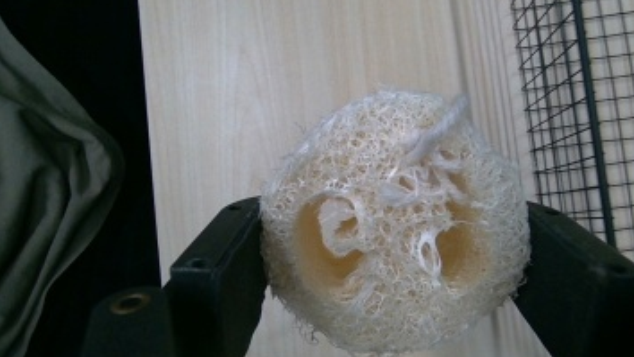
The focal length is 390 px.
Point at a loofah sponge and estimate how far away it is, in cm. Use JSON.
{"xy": [394, 225], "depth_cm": 8.0}
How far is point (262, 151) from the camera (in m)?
0.254
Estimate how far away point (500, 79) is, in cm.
24.5
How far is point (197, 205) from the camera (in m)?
0.256
